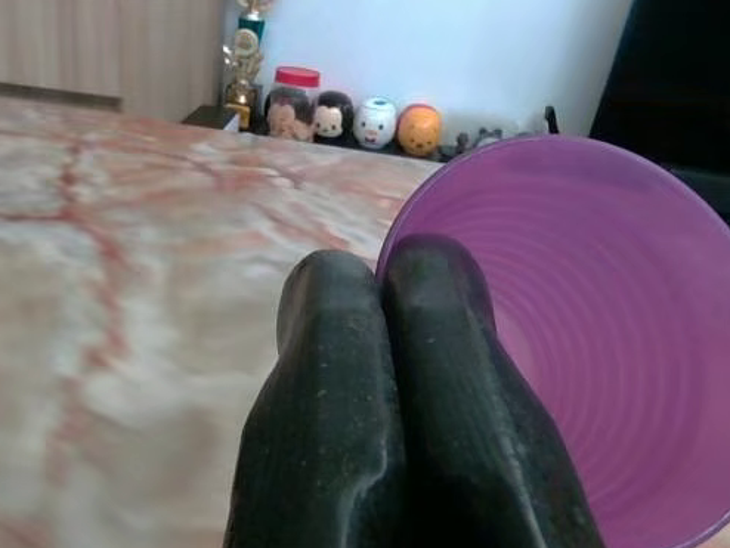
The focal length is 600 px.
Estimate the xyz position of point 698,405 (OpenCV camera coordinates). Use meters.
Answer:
(0.061, 0.024, 0.115)

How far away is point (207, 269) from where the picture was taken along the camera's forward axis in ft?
1.44

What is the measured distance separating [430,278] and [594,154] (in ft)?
0.16

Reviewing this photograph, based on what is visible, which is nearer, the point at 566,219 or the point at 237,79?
the point at 566,219

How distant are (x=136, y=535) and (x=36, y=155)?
491mm

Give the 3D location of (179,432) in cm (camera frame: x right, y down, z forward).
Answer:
(-9.0, 7.7, 29.2)

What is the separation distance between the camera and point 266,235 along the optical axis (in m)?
0.51

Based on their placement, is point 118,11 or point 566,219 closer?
point 566,219

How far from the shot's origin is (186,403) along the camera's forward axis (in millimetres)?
310

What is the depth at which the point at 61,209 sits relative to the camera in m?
0.49

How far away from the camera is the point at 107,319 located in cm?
36.4

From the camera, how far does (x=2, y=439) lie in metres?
0.27

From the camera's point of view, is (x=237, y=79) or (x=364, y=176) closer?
(x=364, y=176)

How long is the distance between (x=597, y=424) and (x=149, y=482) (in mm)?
201

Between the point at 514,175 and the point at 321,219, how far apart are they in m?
0.44

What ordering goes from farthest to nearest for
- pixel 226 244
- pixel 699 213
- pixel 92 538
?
pixel 226 244 → pixel 92 538 → pixel 699 213

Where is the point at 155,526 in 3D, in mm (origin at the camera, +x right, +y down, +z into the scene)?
(-85, 102, 244)

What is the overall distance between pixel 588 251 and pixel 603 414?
0.116ft

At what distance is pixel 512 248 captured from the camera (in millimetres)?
142

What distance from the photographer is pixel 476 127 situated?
1504 mm

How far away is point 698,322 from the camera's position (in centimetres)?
11.7

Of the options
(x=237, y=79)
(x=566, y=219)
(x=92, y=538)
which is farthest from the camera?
(x=237, y=79)

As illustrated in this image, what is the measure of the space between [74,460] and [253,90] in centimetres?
123.9
